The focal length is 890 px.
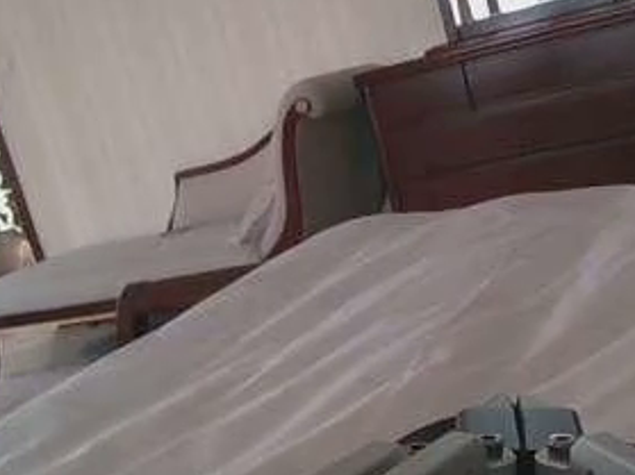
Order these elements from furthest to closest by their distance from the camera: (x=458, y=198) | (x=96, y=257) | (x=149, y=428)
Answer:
1. (x=96, y=257)
2. (x=458, y=198)
3. (x=149, y=428)

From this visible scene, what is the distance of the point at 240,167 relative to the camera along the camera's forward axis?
3.79 meters

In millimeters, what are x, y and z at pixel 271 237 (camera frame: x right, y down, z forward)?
(-142, -1, 3126)

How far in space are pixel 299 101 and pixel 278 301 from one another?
5.850ft

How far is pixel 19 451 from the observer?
2.911 feet

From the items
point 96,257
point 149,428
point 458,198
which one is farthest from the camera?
point 96,257

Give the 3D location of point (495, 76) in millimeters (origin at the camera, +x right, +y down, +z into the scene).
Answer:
(579, -526, 2844)

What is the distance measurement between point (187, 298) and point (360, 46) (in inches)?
77.43

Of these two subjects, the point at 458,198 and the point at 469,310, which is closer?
the point at 469,310

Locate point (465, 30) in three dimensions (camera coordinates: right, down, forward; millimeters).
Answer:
(556, -775, 3282)

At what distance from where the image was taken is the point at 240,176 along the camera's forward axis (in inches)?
149.25

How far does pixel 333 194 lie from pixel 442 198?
1.312 feet

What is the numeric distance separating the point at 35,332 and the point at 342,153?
2.09 meters

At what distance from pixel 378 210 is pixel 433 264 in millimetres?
2346

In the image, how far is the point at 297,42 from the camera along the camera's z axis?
11.962 feet

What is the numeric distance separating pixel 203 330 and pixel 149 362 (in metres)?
0.10

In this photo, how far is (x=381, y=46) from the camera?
3.49 meters

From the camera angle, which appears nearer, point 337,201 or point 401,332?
point 401,332

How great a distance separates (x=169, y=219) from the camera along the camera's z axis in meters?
4.05

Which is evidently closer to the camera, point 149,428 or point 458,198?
point 149,428

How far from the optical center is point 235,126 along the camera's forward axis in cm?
388.1

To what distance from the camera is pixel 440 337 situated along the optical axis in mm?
851

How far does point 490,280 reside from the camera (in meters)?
1.00
